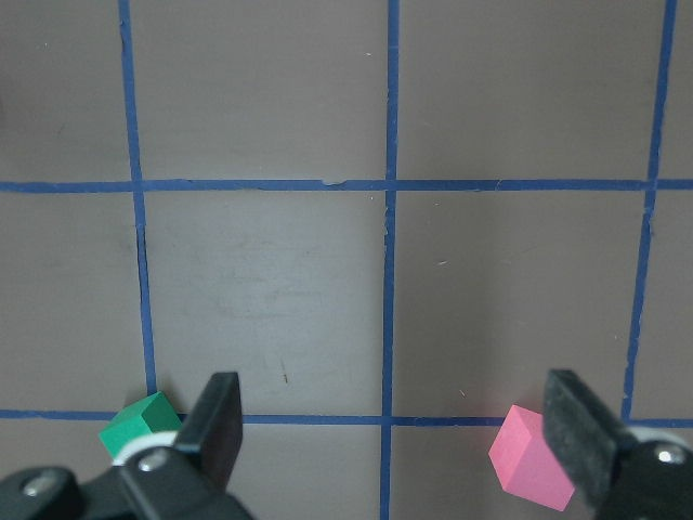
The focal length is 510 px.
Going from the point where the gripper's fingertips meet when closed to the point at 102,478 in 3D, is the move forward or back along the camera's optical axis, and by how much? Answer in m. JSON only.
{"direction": "back", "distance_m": 0.056}

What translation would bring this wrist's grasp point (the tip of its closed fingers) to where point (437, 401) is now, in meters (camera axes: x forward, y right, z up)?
(0.347, 0.071, -0.105)

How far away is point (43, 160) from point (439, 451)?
0.48 meters

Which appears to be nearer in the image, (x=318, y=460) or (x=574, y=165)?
(x=574, y=165)

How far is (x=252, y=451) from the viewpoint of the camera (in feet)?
1.71

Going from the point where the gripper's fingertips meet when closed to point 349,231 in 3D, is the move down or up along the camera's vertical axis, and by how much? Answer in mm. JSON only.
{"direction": "up", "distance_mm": 64}

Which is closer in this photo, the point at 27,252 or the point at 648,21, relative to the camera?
the point at 648,21

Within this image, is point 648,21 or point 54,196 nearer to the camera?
point 648,21

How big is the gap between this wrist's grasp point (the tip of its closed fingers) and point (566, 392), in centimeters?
5.2

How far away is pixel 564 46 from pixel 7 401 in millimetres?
642

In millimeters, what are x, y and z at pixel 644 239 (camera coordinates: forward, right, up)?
(471, 270, 17)

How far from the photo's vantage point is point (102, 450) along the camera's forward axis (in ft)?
1.73

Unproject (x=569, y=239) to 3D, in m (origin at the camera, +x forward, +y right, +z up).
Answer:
(0.473, 0.200, 0.017)

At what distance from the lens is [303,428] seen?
0.52 metres

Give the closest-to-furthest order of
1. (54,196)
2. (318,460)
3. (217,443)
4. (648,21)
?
(217,443) → (648,21) → (54,196) → (318,460)

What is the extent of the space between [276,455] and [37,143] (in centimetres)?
38.1

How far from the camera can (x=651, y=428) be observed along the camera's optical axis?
50.6 cm

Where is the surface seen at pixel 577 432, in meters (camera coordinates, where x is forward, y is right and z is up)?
(0.121, 0.053, -0.042)

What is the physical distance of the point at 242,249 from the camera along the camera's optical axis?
48.3 centimetres

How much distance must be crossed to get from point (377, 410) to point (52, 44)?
17.98 inches

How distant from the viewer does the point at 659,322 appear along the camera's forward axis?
1.592 feet

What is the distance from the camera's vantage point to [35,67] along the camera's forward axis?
456 millimetres

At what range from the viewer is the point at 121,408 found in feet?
1.70

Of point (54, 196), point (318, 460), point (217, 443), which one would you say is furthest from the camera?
point (318, 460)

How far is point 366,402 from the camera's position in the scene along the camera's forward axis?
0.51 m

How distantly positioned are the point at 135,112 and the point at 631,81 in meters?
0.45

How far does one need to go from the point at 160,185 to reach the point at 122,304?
12.5cm
